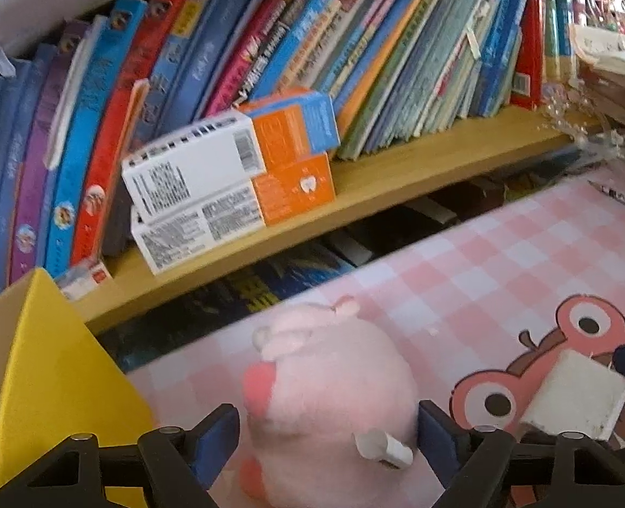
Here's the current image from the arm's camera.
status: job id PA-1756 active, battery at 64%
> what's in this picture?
a gripper is around a pink plush toy on a pink checked surface, with a wooden shelf of books and a couple of small boxes behind it.
> Work out how far the point @ column 55, row 373 is from the pink plush toy @ column 326, row 400. (in m) Return JSON.
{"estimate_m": 0.109}
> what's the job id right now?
it's PA-1756
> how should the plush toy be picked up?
squeeze it gently around its soft body and lift it slowly.
